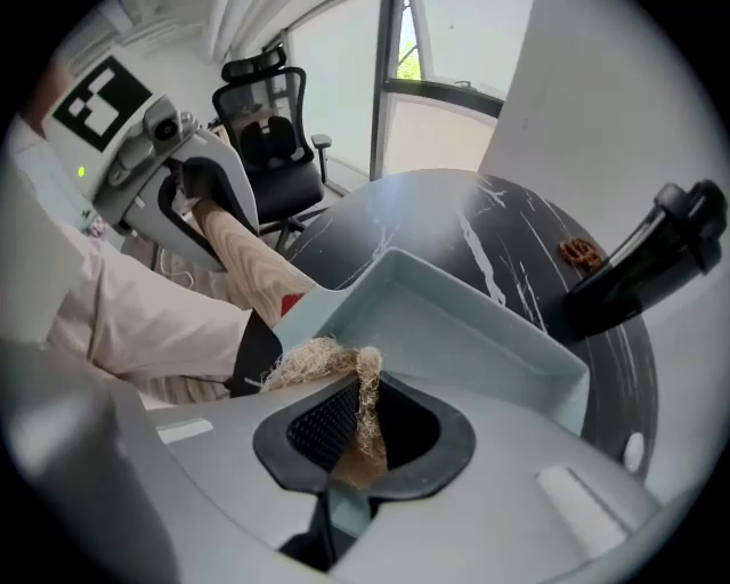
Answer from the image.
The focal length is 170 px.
Operator: Which is more close to camera, the spot at 370,246 or the spot at 493,171?
Robot: Of the spot at 370,246 and the spot at 493,171, the lower depth value goes to the spot at 370,246.
Operator: For this image, is the camera closer to the spot at 300,332 or not, when compared with the spot at 338,257?
Robot: yes
Operator: From this vantage point, how far off is the spot at 427,365? Report lengths in centimetres. Round it.
Robot: The spot at 427,365 appears at a camera distance of 12 cm.
Operator: Is the spot at 302,155 located more distant from the camera compared to the spot at 432,220?
Robot: yes
Operator: how far away is the spot at 300,332 from the spot at 432,220
Report lengths in centimetres. Round it.
Robot: Straight-line distance, the spot at 432,220 to the spot at 300,332: 20 cm.
